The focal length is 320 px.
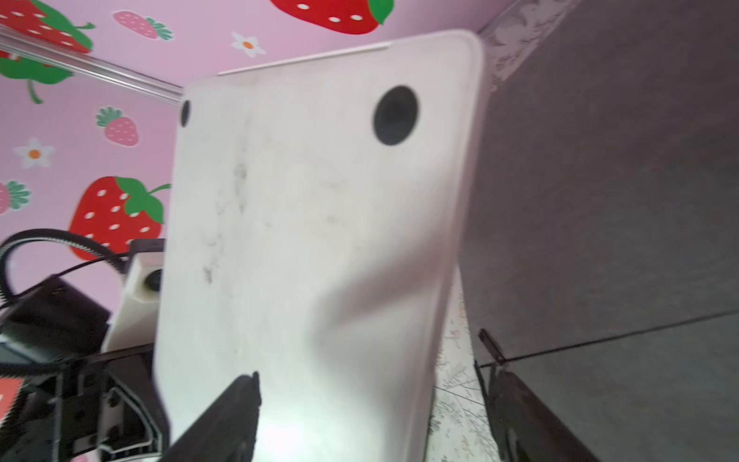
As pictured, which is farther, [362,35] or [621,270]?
[362,35]

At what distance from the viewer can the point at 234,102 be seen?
6.04 inches

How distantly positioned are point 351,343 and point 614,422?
18.4 centimetres

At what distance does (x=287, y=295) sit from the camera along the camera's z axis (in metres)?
0.125

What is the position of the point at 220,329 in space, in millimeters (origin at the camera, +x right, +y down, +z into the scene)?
(-74, 45, 161)

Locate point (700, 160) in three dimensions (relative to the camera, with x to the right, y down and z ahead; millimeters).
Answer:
(174, -35, 162)

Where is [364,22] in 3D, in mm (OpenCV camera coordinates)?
(-7, -295, 465)

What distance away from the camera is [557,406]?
21.7cm

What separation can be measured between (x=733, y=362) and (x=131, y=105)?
0.993 meters

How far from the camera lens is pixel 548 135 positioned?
0.246m

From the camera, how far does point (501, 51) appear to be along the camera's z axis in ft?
1.195

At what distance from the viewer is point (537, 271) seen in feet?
0.782

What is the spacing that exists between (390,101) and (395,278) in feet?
0.162

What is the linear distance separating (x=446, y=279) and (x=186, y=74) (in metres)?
0.817

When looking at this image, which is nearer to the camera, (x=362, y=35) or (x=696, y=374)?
(x=696, y=374)

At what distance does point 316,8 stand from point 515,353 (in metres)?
0.486

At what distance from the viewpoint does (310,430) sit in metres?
0.117

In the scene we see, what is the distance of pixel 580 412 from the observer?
204 mm

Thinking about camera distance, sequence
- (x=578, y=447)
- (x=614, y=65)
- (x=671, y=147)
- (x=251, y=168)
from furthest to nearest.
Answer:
(x=614, y=65), (x=671, y=147), (x=251, y=168), (x=578, y=447)

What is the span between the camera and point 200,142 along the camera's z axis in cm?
17.8

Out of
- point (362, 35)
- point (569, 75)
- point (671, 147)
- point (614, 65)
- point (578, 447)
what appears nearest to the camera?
point (578, 447)

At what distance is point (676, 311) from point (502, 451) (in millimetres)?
144

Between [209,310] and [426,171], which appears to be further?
[209,310]
